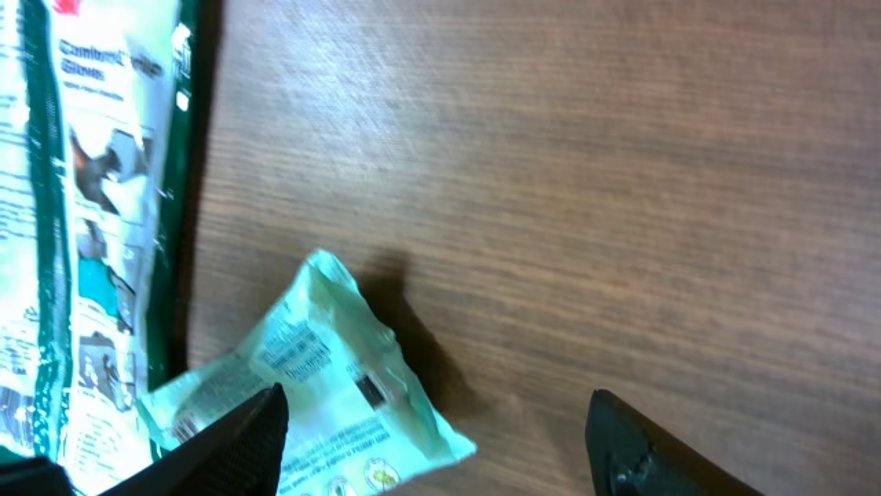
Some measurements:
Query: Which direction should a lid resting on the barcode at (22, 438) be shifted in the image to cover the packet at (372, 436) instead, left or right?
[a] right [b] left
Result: [a] right
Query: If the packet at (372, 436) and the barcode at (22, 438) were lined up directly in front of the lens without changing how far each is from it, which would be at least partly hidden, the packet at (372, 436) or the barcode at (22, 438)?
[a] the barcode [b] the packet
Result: [a] the barcode
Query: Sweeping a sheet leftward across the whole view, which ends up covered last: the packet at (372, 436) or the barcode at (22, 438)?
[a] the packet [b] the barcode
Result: [b] the barcode
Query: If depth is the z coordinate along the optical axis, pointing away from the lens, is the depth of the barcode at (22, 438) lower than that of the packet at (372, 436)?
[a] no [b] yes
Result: [a] no
